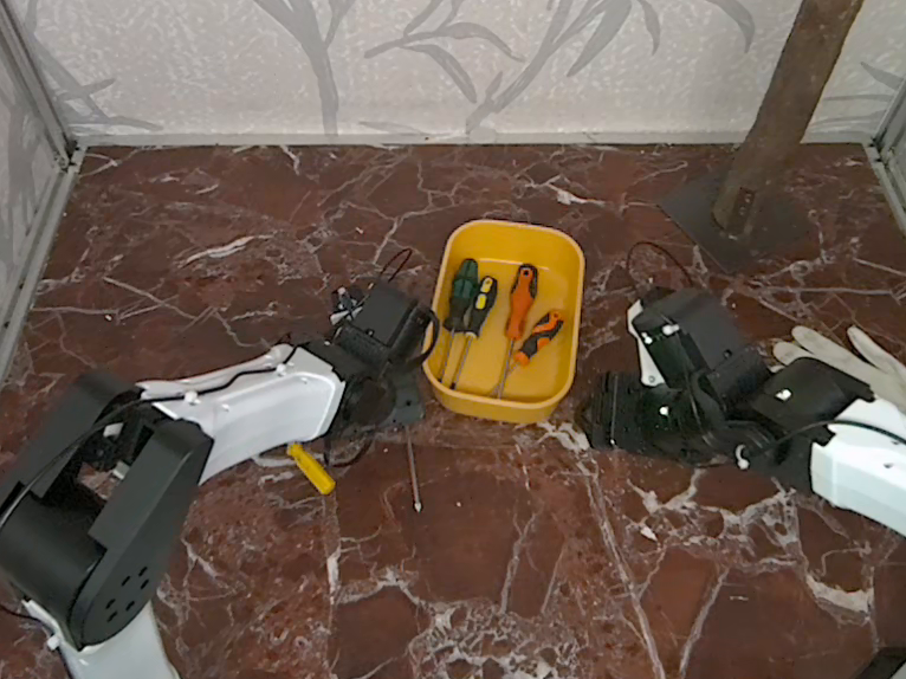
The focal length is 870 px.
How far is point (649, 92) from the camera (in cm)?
122.1
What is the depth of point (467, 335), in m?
1.020
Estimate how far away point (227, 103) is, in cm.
122.2
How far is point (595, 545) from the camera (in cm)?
87.1
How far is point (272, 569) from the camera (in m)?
0.855
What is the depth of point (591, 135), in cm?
127.3
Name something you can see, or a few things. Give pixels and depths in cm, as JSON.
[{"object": "dark metal tree base plate", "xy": [789, 233], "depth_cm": 112.6}]
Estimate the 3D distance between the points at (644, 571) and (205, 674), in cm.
42.5
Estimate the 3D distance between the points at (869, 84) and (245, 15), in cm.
85.0
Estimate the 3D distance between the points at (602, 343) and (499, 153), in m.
0.328
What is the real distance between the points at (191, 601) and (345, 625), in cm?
15.2
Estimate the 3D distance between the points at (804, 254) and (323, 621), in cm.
72.1
